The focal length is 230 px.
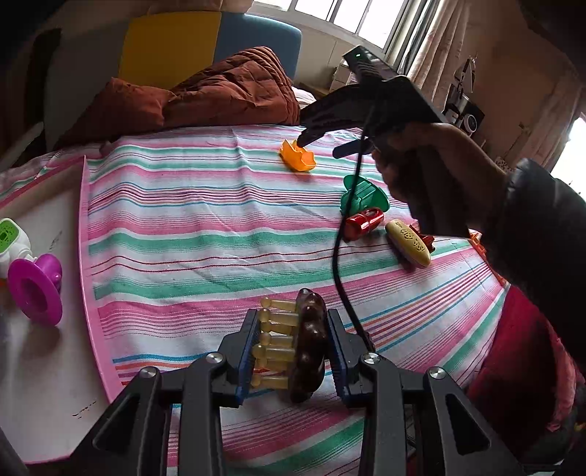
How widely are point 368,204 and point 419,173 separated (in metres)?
0.132

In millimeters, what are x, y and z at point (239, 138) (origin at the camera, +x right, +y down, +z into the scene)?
(-85, -195, 329)

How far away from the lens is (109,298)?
0.115 metres

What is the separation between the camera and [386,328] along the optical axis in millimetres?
176

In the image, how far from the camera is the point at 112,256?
0.134 m

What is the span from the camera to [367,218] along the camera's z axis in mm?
241

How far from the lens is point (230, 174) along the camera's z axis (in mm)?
260

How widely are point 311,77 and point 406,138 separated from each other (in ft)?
4.281

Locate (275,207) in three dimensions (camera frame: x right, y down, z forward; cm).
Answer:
(-1.7, -5.3, 24.1)

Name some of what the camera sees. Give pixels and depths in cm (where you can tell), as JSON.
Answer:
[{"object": "pink-rimmed tray", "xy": [86, 264]}, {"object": "cream oval toy", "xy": [408, 244], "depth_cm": 23.4}, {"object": "white-and-green toy", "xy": [11, 238]}, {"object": "brush", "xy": [310, 344], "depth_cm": 9.1}, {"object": "red cylinder", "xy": [364, 223], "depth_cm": 23.4}, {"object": "striped bed", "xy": [190, 220], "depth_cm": 19.3}]

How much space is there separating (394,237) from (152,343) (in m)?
0.261

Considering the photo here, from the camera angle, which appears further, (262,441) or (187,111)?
(187,111)

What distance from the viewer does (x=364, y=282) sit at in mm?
205

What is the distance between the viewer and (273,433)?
0.101 meters

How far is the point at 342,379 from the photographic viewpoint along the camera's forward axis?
6.8 centimetres

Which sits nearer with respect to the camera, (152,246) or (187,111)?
(152,246)

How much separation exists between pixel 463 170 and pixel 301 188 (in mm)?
201

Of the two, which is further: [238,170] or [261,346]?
[238,170]
